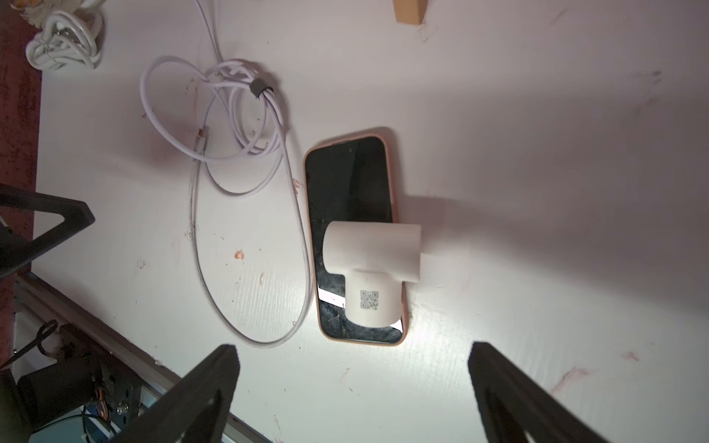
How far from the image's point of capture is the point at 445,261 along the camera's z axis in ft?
0.59

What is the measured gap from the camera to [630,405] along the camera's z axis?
142mm

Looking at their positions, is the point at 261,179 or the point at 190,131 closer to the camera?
the point at 261,179

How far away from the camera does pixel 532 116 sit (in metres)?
0.16

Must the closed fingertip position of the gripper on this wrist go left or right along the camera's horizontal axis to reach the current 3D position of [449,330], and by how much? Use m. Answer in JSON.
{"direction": "right", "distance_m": 0.071}

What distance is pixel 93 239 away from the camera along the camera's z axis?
37.0 centimetres

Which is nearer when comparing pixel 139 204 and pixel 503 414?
pixel 503 414

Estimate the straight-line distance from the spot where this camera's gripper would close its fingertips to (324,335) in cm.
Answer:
12.1

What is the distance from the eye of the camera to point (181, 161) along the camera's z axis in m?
0.29

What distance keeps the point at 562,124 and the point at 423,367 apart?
0.585ft

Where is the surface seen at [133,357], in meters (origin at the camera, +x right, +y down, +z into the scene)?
(-0.288, 0.172, 0.329)

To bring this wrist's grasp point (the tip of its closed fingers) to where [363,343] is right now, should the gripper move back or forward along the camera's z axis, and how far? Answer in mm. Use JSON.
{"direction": "forward", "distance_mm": 102}

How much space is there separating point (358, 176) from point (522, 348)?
0.16 metres

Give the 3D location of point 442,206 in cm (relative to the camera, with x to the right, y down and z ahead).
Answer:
(6.7, -0.8, 18.0)

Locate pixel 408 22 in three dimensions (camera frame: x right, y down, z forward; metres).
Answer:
(0.043, -0.136, 0.185)

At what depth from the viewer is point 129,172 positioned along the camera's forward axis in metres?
0.33

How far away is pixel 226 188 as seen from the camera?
0.860ft

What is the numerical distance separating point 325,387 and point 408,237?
0.15m

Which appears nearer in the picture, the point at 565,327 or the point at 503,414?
the point at 503,414

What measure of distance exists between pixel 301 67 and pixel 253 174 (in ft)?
0.34

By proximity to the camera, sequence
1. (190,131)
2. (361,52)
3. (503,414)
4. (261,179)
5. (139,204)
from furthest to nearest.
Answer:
(139,204), (190,131), (261,179), (361,52), (503,414)

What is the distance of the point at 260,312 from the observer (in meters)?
0.25

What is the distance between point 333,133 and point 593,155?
0.575ft

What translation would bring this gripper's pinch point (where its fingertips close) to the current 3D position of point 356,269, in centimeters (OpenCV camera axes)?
(0.3, -2.0, 6.7)

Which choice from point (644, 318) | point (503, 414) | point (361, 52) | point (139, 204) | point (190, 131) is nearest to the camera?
point (503, 414)

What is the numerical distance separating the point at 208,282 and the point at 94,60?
1.177ft

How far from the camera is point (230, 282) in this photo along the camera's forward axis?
0.26 meters
